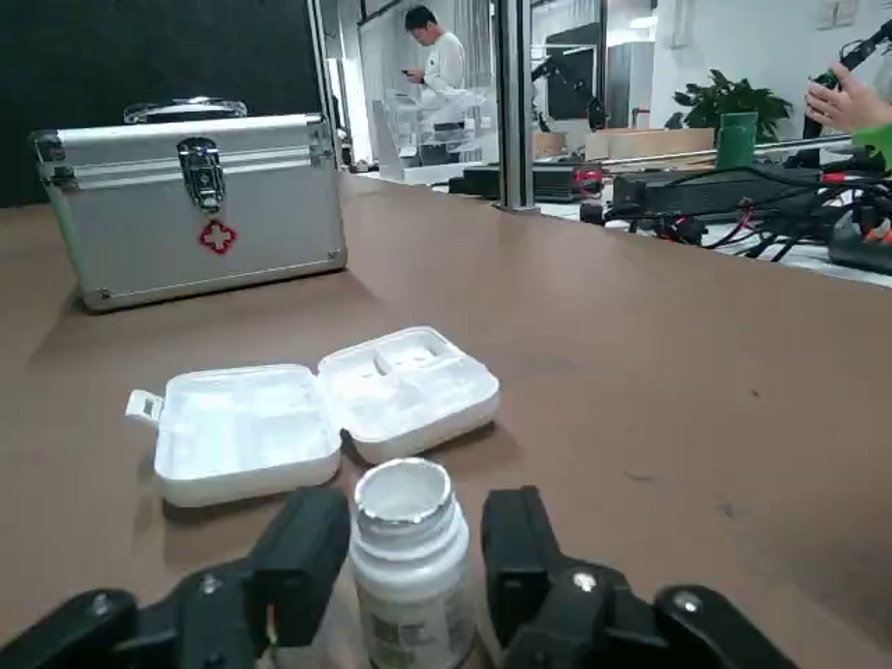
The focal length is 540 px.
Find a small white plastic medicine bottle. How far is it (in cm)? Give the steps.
Location: (404, 591)
Edge pixels: (355, 566), (469, 561)
Size in the image = sqrt((469 - 355)**2 + (566 - 561)**2) = 114 px
Actual size ~ 3.0 cm
Depth = focal length * actual size / size in the image = 540 * 3.0 / 114 = 14.2 cm
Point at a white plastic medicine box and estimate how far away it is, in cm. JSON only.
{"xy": [319, 410], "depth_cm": 27.0}
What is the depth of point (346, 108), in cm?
564.0
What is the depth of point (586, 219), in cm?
78.5
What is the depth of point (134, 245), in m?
0.483
